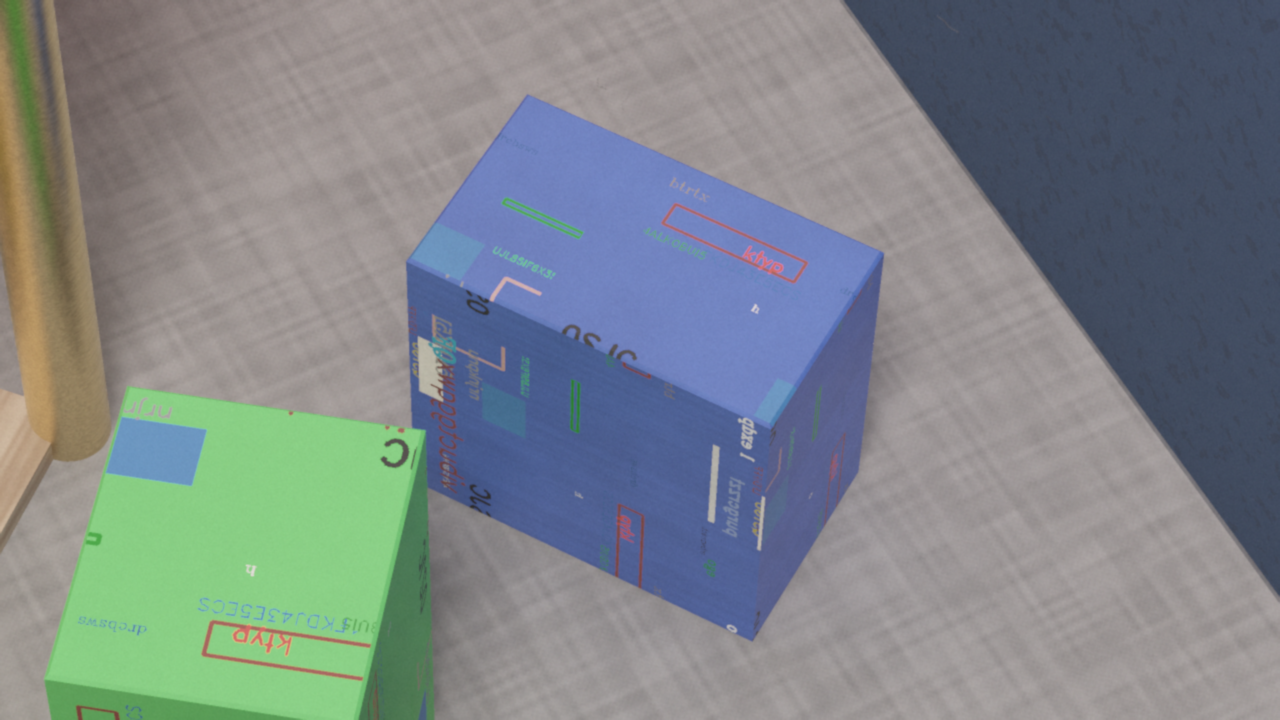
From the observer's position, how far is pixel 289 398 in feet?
3.390

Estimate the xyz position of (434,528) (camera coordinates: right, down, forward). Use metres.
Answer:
(-0.049, 0.040, 1.013)

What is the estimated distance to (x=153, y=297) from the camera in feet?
3.444

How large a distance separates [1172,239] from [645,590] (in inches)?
11.90

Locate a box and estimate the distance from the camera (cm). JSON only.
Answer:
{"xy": [640, 363], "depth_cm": 93.2}

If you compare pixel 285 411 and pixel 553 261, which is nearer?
pixel 285 411

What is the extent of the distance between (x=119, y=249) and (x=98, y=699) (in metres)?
0.230

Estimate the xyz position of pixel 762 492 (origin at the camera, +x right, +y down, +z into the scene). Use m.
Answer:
(0.027, 0.029, 0.944)

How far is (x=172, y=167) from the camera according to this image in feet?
3.520

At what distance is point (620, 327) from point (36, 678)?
165mm

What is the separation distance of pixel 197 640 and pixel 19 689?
146mm

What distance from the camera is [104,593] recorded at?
857mm

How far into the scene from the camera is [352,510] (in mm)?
870

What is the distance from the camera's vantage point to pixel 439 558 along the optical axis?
1008 millimetres

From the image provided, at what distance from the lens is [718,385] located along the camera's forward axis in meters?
0.929

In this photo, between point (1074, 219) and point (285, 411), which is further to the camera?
point (1074, 219)

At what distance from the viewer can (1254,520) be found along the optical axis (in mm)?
1271
